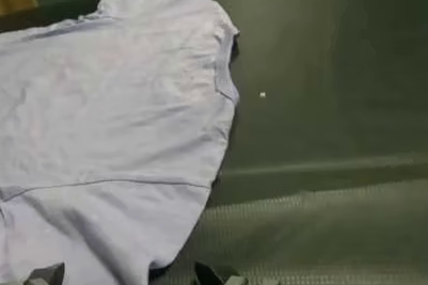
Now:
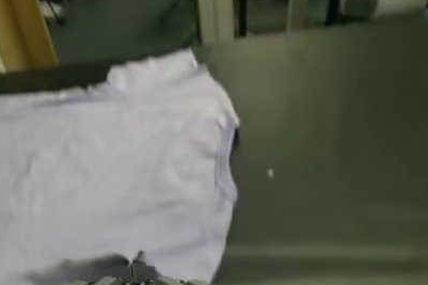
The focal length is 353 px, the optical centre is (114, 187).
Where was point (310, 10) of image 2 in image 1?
out of view
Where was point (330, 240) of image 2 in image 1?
[326, 153]
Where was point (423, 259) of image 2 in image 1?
[424, 164]
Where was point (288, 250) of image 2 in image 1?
[282, 166]
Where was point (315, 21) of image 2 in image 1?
out of view
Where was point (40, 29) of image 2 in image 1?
out of view
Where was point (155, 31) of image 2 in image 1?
out of view
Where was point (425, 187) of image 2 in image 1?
out of view
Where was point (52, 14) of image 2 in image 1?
out of view
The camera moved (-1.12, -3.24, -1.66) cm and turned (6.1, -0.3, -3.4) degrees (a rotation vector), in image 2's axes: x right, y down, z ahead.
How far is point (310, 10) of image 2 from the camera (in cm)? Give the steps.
Match in image 1: out of view, so can't triangulate
Depth ≈ 270.2 cm
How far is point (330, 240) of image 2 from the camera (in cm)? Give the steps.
Match in image 1: (326, 153)
Lens distortion: small
With the camera's turn undone = (326, 153) rotated by (-6.1, 0.3, 3.4) degrees = (328, 203)
Shift in y = 203 - 240 = -37 px
Pixels from centre = 203 - 187 = 16 px
Depth = (focal length × move down - pixels from centre × move ahead) / shift = (353 × (-3.24) - 16 × (-1.66)) / (-37) = (-1143.72 - (-26.56)) / (-37) = -1117.16 / (-37) = 30.2 cm
